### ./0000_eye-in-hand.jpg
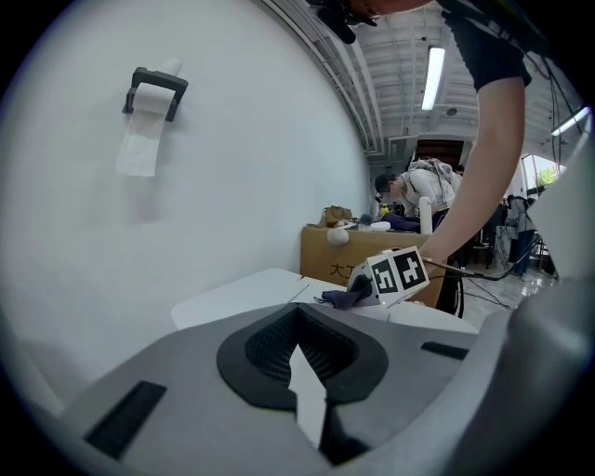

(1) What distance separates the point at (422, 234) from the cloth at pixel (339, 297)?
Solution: 568 mm
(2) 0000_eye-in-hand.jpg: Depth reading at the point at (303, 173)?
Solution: 883 mm
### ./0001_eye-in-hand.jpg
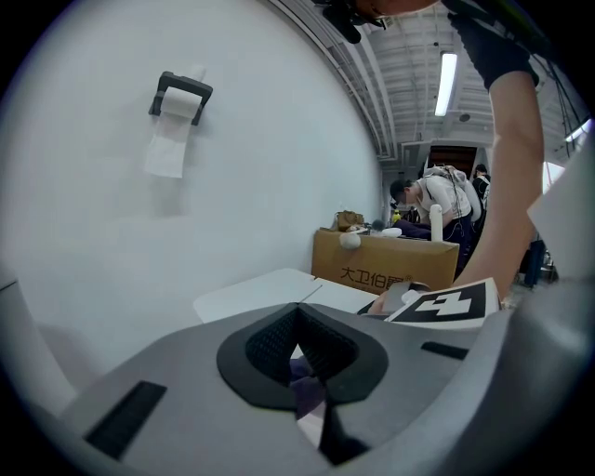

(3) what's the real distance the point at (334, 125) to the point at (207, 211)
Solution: 1268 mm
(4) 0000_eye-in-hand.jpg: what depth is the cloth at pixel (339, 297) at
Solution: 302 mm
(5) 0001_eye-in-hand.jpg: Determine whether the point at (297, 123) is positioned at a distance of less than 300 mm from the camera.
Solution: no
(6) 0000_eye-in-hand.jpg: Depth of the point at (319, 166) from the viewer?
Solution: 1054 mm
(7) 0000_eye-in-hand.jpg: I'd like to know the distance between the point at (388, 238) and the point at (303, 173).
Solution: 644 mm
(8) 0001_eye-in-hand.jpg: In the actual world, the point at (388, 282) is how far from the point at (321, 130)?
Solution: 1098 mm
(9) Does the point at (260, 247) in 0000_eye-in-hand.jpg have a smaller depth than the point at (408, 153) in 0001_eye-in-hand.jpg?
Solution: yes
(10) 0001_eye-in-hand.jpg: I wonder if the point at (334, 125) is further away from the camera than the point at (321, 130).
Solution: yes
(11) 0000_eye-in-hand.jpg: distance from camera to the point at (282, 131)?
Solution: 679 mm
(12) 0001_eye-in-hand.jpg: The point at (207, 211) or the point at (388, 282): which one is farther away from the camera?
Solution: the point at (388, 282)
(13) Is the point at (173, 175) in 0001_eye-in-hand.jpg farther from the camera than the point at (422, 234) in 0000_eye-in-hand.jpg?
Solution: no
